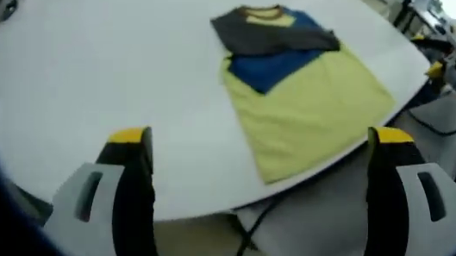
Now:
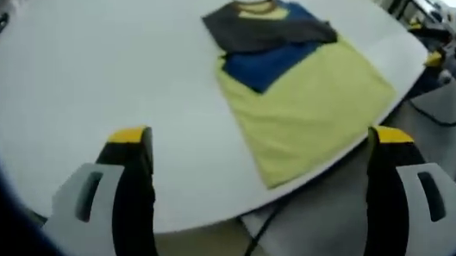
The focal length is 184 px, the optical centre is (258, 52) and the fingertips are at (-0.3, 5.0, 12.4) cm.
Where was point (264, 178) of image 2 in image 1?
[262, 174]
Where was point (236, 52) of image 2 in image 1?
[242, 54]
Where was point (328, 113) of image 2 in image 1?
[328, 117]
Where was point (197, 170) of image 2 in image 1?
[198, 163]
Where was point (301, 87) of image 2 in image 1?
[302, 91]
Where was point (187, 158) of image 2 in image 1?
[188, 151]
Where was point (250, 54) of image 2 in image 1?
[255, 57]
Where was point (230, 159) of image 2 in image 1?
[230, 155]
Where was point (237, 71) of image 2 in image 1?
[242, 73]
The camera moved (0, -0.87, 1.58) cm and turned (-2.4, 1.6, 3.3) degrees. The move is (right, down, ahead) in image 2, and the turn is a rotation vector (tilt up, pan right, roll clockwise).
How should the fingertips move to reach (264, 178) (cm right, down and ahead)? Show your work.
In image 1: (262, 174)
Lens distortion: too large to triangulate
Estimated depth ≈ 20.1 cm
Right of the camera ≈ 0.8 cm
Down from the camera ≈ 16.5 cm
From the fingertips = (right, down, depth) - fingertips = (0.8, 16.5, 20.1) - (-0.3, 5.0, 12.4) = (1.1, 11.5, 7.7) cm
Between the fingers? no
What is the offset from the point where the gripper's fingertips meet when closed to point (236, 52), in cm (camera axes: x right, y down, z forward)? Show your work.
In image 1: (242, 54)
Lens distortion: small
With the camera's turn undone = (242, 54) rotated by (2.4, -1.6, -3.3) degrees = (237, 47)
Shift in y = 47 - 52 = -5 px, too small to triangulate
Estimated depth ≈ 35.0 cm
Right of the camera = (x - centre x) × depth / focal length = (236 - 258) × 35.0 / 184 = -4.2 cm
Down from the camera = (y - centre y) × depth / focal length = (52 - 52) × 35.0 / 184 = 0.0 cm
From the fingertips = (right, down, depth) - fingertips = (-4.2, 0.0, 35.0) - (-0.3, 5.0, 12.4) = (-3.9, -5.0, 22.6) cm
Between the fingers? no
